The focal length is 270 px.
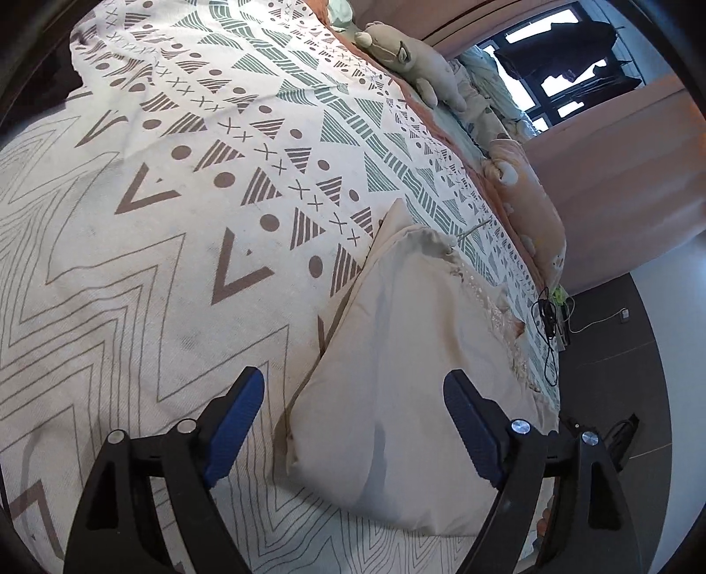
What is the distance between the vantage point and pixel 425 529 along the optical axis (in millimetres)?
159

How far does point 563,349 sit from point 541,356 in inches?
52.30

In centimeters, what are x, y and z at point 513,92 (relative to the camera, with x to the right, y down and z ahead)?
(125.9, -160.8, 135.7)

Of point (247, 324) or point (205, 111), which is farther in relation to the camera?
point (205, 111)

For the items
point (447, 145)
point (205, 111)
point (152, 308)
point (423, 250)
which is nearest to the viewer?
point (152, 308)

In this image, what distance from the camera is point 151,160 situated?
125 millimetres

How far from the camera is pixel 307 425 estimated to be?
13.1cm

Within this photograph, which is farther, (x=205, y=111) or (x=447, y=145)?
(x=447, y=145)

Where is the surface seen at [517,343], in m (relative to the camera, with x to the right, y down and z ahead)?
(0.324, 0.085, 0.457)

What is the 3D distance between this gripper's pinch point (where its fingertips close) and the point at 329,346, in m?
0.04

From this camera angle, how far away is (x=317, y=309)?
0.582ft

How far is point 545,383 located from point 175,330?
820 millimetres

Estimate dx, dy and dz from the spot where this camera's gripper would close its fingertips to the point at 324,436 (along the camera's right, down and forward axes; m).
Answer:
(-0.014, 0.038, 0.003)

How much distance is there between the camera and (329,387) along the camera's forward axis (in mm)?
150

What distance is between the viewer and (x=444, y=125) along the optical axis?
807 millimetres

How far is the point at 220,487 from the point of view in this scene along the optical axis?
0.323 feet

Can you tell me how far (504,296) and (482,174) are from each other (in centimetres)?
66.4

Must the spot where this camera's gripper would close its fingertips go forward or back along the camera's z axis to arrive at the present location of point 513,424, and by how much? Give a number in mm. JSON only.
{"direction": "back", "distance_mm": 62}

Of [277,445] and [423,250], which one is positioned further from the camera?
[423,250]

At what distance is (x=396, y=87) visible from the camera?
0.50 meters

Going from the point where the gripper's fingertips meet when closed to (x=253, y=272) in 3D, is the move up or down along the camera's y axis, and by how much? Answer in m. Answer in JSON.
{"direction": "up", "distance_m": 0.051}

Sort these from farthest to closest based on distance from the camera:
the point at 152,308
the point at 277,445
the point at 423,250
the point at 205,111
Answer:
the point at 423,250 > the point at 205,111 > the point at 277,445 > the point at 152,308

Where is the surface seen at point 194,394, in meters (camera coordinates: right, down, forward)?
(-0.074, 0.045, 0.109)

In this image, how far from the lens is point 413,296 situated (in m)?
0.25

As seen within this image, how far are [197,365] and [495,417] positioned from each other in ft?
0.42

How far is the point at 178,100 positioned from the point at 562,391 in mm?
2116

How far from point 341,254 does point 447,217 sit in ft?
0.96
